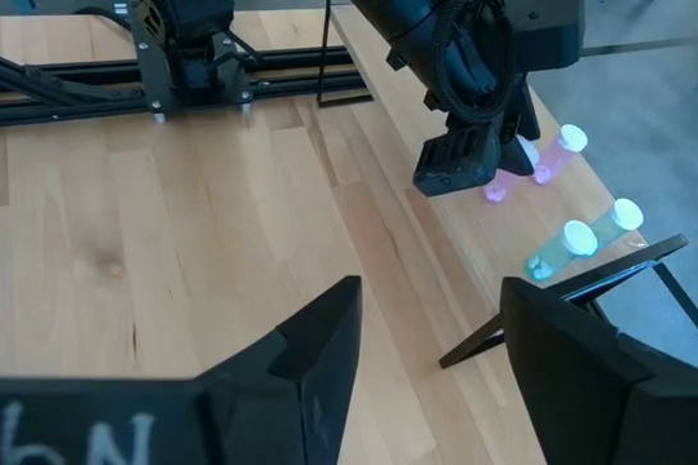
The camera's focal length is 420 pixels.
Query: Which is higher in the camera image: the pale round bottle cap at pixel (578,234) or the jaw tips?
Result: the pale round bottle cap at pixel (578,234)
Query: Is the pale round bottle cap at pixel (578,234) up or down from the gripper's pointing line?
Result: down
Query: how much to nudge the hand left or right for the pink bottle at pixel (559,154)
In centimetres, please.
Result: right: 14.6 centimetres
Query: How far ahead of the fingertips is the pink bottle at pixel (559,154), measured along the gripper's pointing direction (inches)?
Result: 11.5 inches
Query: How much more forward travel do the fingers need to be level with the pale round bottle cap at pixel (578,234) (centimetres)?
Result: 20.3 centimetres
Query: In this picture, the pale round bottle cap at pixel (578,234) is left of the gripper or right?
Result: right
